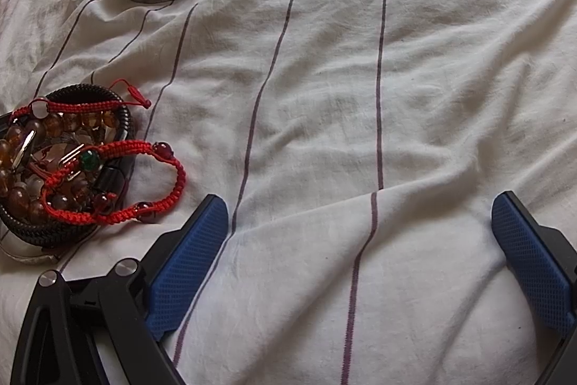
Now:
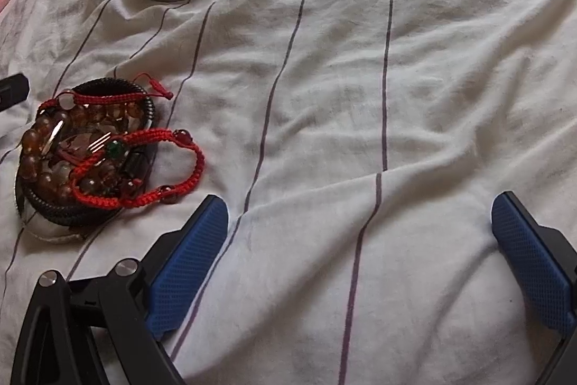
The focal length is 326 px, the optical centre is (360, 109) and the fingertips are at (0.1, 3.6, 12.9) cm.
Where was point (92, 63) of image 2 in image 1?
[70, 68]
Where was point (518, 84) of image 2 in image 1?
[519, 93]
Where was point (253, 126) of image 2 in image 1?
[237, 139]
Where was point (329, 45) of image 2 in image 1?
[318, 51]
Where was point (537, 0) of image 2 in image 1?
[535, 6]
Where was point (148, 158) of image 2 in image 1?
[123, 173]
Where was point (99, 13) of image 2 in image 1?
[77, 15]
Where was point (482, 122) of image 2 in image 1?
[484, 135]
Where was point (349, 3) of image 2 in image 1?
[339, 6]
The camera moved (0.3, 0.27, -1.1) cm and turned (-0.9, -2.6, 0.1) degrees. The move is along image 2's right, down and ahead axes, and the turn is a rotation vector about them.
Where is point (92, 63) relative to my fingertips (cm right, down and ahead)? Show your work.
Same point in image 1: (70, 68)
Lens distortion: too large to triangulate
Estimated depth: about 16.3 cm
Right of the camera: about -18.1 cm
Down from the camera: about -3.1 cm
Offset = (right, down, depth) - fingertips = (-18.1, -3.1, 16.3) - (0.1, 3.6, 12.9) = (-18.2, -6.7, 3.4) cm
Between the fingers? no
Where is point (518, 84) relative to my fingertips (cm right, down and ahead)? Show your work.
Same point in image 1: (519, 93)
Lens distortion: large, but it mostly cancels out here
Corrected for the turn = (519, 93) rotated by (0.9, 2.6, -0.1) degrees = (538, 87)
Disparity in x = 538 - 518 = 20 px
Pixels from centre = 538 - 360 = 178 px
Depth = (focal length * move right - pixels from centre * move ahead) / disparity = (326 * 0.3 - 178 * (-1.1)) / 20 = (97.8 - (-195.8)) / 20 = 293.6 / 20 = 14.7 cm
Right of the camera: about 7.8 cm
Down from the camera: about -1.2 cm
Offset = (right, down, depth) - fingertips = (7.8, -1.2, 14.7) - (0.1, 3.6, 12.9) = (7.7, -4.8, 1.8) cm
Between the fingers? no
